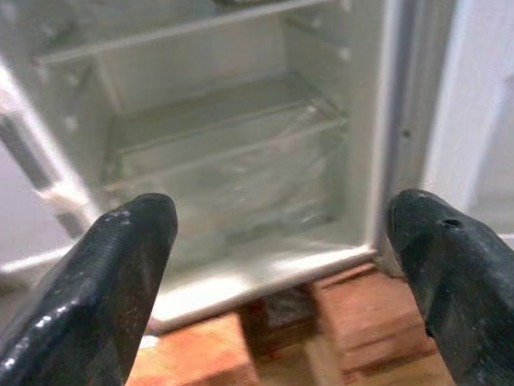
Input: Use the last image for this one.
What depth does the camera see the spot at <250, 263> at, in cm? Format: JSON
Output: {"result_cm": 62.9}
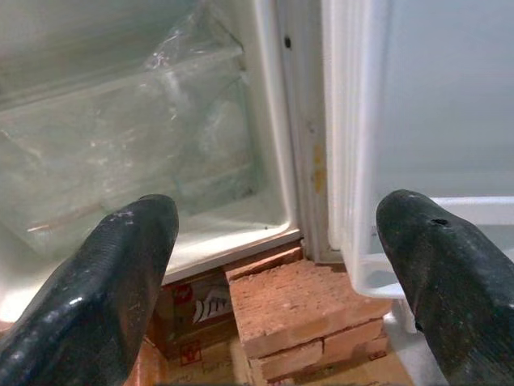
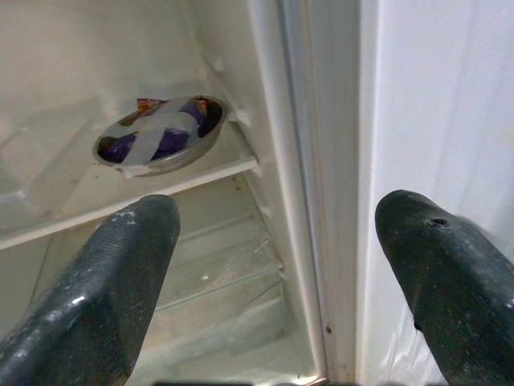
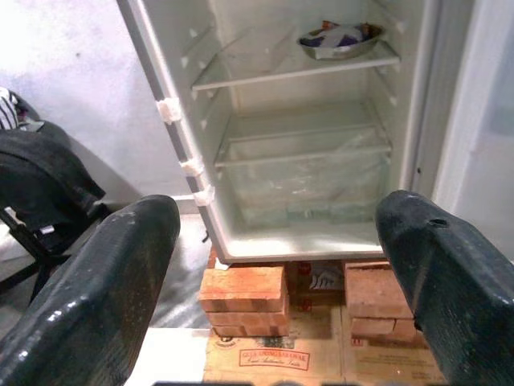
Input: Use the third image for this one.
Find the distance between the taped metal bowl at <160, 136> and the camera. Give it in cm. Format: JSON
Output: {"result_cm": 39.2}
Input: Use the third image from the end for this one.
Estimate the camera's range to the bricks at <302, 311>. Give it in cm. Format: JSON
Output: {"result_cm": 41.0}
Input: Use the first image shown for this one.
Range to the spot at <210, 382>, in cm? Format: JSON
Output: {"result_cm": 55.0}
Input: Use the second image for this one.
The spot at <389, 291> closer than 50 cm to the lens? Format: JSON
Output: {"result": true}
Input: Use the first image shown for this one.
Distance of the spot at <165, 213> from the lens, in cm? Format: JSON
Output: {"result_cm": 9.1}
